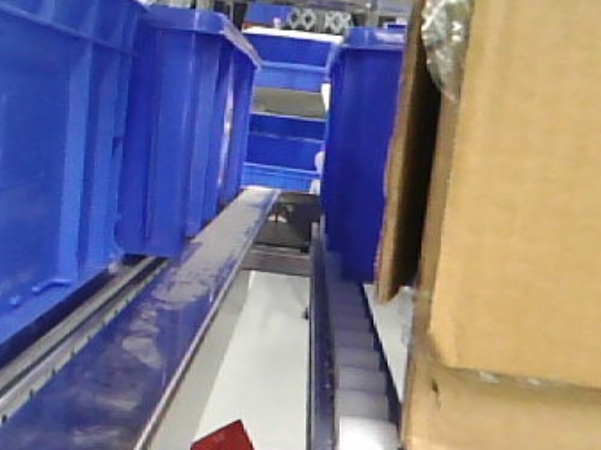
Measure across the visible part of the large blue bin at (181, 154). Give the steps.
True size: about 17.2 cm
Opposite edges: (166, 254), (204, 12)
Apparent size = sqrt((204 - 166)^2 + (254 - 12)^2) = 245 px
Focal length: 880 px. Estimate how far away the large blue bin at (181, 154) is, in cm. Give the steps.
Depth = focal length * true size / apparent size = 880 * 17.2 / 245 = 61.8 cm
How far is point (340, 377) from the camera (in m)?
0.40
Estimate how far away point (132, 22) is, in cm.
55.7
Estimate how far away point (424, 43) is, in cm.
27.2
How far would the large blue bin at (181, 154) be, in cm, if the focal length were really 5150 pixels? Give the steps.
Depth = focal length * true size / apparent size = 5150 * 17.2 / 245 = 361.6 cm
